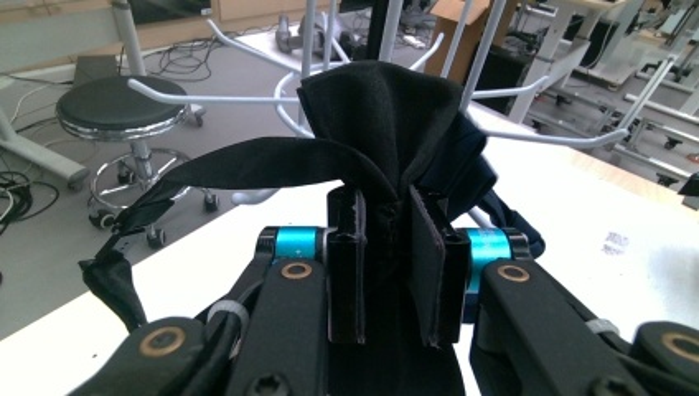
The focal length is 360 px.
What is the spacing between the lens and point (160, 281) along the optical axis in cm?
33.2

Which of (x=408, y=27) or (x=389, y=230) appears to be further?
(x=408, y=27)

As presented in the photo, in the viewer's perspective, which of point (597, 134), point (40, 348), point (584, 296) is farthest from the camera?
point (597, 134)

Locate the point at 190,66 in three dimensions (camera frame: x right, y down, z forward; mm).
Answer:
(-950, -781, 2121)

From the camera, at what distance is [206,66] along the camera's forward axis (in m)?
2.149

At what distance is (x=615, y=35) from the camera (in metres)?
2.755

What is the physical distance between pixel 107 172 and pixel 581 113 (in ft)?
8.514

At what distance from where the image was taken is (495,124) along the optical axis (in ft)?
2.160

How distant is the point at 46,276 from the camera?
1.006m

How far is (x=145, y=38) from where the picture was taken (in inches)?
85.07

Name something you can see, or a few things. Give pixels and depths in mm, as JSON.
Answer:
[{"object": "cloth", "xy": [388, 124], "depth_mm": 85}]

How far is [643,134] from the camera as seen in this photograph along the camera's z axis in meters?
2.108

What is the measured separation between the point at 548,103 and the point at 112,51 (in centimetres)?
264.9

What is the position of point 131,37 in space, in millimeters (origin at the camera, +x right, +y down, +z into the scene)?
(-939, -690, 1523)

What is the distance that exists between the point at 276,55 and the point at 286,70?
0.240 metres

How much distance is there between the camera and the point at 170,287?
0.325 meters

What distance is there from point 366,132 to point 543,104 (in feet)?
8.577

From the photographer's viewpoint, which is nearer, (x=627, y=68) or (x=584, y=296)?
(x=584, y=296)
